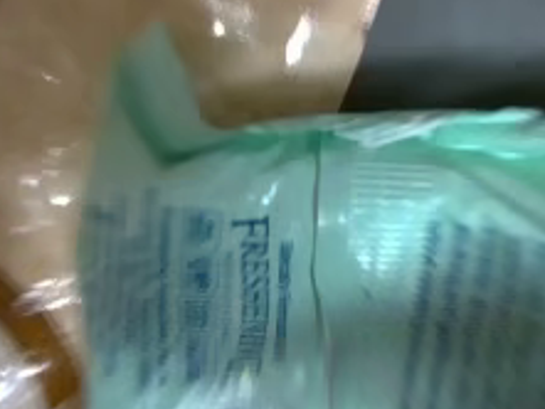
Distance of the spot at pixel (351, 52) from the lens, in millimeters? About 111 millimeters.
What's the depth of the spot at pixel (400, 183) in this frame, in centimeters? About 10.6 centimeters.
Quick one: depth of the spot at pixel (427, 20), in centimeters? About 10.6 centimeters.
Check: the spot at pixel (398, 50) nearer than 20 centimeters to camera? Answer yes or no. Yes.
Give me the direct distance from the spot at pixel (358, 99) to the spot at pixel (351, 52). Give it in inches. About 0.3 inches.
